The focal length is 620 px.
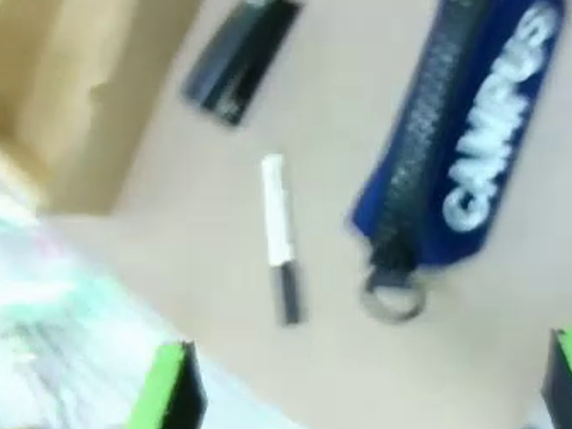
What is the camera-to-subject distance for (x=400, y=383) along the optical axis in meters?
0.444

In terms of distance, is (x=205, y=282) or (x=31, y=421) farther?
(x=31, y=421)

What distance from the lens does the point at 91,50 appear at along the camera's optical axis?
0.609 meters

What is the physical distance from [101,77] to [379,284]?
0.285 meters

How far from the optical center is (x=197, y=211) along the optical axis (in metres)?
0.538

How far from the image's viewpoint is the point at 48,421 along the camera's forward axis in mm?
865

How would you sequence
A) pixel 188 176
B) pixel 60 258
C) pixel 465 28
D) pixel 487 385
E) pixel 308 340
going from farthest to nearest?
pixel 60 258 → pixel 188 176 → pixel 308 340 → pixel 487 385 → pixel 465 28

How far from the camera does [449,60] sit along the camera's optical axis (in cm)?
33.4

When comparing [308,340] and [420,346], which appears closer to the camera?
[420,346]

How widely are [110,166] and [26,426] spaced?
0.578 m

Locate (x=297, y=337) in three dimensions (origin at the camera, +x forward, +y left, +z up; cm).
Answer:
(48.8, -0.9, -9.8)

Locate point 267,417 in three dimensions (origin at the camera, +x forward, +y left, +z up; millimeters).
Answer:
(671, 23, -227)

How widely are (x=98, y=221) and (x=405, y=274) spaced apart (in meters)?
0.345

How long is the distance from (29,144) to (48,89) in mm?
65

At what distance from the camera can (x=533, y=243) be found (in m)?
0.395

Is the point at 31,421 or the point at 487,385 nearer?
the point at 487,385

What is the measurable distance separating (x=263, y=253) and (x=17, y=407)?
647mm

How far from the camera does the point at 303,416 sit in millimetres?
487

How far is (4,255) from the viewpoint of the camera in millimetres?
806

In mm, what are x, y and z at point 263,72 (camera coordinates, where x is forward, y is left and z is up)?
(496, 19, 115)

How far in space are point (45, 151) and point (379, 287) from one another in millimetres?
429

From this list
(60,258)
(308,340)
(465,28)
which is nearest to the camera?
(465,28)

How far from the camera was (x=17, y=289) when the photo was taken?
805mm
